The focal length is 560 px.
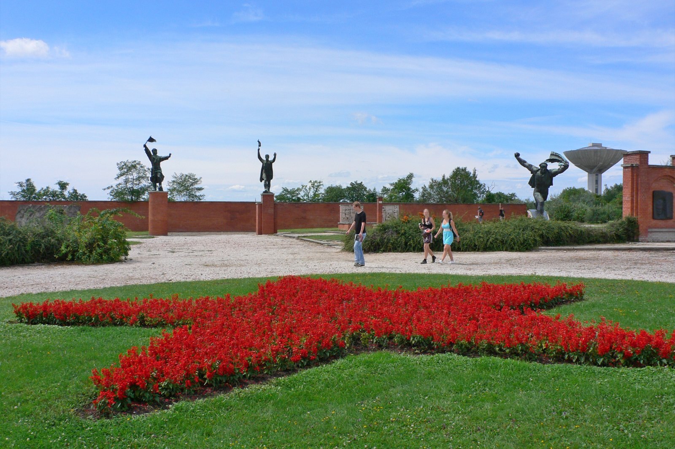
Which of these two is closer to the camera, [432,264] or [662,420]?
[662,420]

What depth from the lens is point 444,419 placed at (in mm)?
4242

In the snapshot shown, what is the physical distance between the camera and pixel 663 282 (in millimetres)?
10445

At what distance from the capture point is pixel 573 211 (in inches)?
1722

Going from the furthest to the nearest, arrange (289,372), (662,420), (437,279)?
(437,279) > (289,372) > (662,420)

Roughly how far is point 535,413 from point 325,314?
3324 mm

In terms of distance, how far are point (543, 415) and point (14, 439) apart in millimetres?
3845

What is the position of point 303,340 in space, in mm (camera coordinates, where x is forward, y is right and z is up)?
(5738, -342, -1185)

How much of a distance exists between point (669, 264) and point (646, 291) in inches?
252

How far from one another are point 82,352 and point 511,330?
4539mm

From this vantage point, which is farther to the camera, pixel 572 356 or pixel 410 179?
pixel 410 179

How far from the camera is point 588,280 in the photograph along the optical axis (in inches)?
423

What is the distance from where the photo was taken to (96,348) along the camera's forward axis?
6035 millimetres

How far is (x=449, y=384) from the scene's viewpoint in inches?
194

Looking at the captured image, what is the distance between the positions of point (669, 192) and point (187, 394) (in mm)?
25375

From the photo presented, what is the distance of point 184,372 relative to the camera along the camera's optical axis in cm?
482

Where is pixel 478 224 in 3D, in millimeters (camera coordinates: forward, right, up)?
(20625, 5157, 8)

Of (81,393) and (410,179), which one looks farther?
(410,179)

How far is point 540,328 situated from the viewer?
6039 millimetres

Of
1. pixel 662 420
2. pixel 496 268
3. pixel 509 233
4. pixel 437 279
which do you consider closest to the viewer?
pixel 662 420

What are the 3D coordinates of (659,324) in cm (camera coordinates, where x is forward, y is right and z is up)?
(673, 385, -120)

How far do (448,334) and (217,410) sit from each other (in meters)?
2.66

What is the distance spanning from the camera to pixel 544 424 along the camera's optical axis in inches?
162
